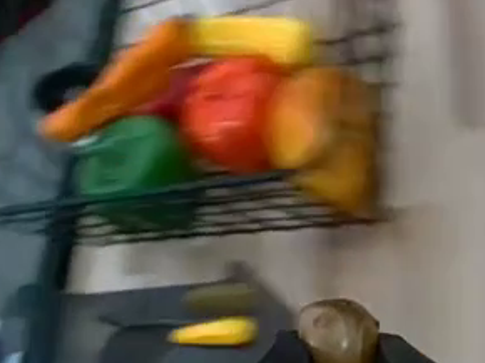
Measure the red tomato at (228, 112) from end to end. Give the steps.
Real span: about 7.2 cm
Endpoints: (222, 165), (236, 57)
Span in pixels = sqrt((236 - 222)^2 + (165 - 57)^2) = 109 px
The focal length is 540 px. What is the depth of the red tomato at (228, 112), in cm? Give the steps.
Depth = focal length * real span / span in pixels = 540 * 7.2 / 109 = 35.7 cm
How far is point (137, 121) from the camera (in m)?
0.362
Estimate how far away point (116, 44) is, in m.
0.534
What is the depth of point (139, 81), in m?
0.372
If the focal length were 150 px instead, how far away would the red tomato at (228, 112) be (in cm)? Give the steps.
Depth = focal length * real span / span in pixels = 150 * 7.2 / 109 = 9.9 cm
